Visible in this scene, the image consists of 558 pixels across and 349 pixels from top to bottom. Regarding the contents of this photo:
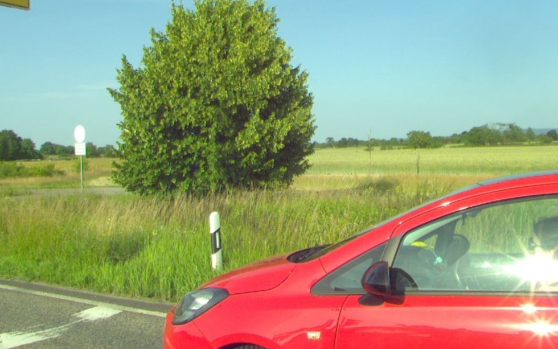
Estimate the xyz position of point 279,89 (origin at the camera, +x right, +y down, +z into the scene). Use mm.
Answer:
(10, -2713, 18364)

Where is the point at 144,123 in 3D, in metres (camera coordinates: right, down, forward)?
(-4.23, -1.54, 17.34)

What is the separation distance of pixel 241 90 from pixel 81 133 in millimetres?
7038

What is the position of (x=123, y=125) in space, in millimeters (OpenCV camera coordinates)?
(-4852, -1474, 17142)

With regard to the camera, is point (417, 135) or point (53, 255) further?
point (417, 135)

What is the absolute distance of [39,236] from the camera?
8.74m

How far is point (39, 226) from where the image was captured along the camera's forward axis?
30.5 ft

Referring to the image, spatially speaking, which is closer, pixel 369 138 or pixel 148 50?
pixel 148 50

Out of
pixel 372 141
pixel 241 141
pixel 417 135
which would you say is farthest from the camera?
pixel 417 135

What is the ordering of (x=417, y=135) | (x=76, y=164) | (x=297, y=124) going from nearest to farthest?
(x=297, y=124), (x=417, y=135), (x=76, y=164)

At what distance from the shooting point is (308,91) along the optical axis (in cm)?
2030

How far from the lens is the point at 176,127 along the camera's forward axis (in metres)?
18.0

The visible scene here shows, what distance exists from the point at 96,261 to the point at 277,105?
38.6ft

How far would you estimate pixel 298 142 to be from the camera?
19.0 meters

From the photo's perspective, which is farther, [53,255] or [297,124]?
[297,124]

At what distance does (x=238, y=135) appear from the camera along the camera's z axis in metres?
17.5

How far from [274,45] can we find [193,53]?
361 cm

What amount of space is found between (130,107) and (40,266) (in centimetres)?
1045

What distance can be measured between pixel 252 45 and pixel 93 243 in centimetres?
1155

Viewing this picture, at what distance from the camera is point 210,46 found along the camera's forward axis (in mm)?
17464

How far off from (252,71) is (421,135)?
998 inches

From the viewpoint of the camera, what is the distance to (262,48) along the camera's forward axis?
17904 mm

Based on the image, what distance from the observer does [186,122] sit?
17351mm
